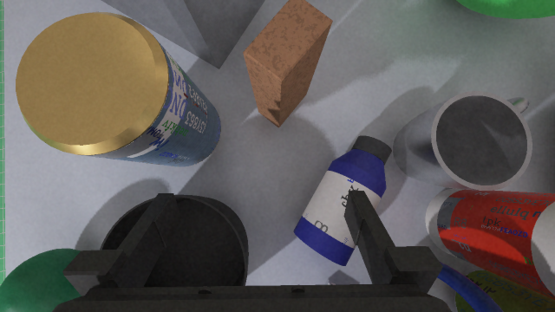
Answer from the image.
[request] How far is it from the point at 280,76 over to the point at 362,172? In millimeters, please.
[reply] 96 mm
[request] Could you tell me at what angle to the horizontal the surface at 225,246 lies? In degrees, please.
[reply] 0 deg
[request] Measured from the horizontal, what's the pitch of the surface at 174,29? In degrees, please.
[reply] 90 deg
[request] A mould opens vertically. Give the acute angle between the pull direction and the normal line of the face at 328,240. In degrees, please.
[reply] 9 deg
